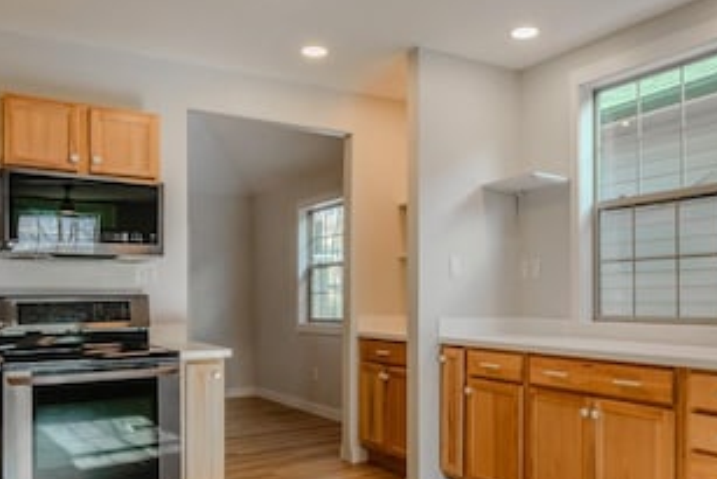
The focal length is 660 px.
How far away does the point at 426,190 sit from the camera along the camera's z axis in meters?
3.75

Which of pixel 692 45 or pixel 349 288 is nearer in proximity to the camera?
pixel 692 45

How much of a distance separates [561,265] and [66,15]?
2859 mm

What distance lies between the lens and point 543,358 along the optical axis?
3.08 m

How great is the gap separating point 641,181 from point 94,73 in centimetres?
298

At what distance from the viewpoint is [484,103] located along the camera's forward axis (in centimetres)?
401

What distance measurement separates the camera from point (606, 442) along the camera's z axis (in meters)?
2.73

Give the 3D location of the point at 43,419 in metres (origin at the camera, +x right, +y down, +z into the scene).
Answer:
(-1.35, 0.79, 2.88)

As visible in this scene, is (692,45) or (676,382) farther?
(692,45)

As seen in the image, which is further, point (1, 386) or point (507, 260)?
point (507, 260)

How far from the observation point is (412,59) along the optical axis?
384 centimetres

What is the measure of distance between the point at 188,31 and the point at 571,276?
2420 millimetres

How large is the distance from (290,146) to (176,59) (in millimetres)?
2222

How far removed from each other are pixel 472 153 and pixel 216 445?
2169mm

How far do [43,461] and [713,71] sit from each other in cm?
352

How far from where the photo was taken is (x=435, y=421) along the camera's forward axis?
12.0ft

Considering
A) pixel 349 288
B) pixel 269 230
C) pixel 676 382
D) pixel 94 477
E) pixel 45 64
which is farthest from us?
pixel 269 230

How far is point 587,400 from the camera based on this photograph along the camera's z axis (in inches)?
111

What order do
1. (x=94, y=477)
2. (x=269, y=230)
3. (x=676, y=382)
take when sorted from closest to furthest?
(x=676, y=382) < (x=94, y=477) < (x=269, y=230)

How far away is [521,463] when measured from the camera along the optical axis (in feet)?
10.3

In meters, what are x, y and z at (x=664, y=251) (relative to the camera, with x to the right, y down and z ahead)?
(1.55, 0.07, 3.28)

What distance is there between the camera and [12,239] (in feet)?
10.5

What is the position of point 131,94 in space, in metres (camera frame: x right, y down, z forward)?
(-1.25, -0.79, 3.88)
